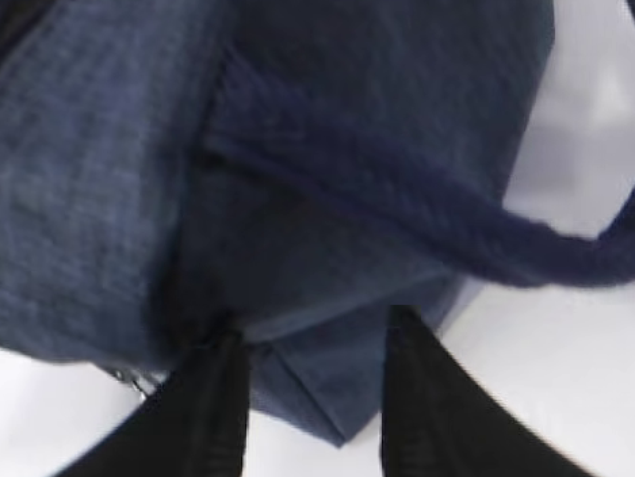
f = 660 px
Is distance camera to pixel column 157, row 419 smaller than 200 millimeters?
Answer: yep
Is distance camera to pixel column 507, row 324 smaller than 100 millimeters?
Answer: nope
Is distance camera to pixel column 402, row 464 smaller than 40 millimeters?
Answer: nope
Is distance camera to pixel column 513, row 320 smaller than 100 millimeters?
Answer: nope
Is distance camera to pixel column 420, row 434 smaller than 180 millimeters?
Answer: yep
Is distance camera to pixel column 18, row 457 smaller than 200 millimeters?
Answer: nope
